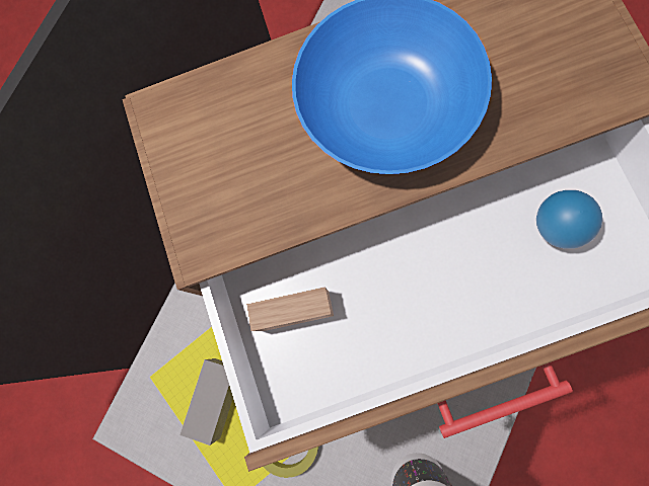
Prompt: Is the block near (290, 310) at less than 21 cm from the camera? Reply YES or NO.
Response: NO

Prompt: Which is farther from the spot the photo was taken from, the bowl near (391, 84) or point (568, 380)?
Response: Point (568, 380)

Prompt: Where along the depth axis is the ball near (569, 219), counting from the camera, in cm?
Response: 43.1 cm

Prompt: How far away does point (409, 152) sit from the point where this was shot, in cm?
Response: 41.6 cm

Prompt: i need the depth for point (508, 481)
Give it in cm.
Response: 143.9 cm

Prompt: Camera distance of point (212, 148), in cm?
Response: 44.5 cm

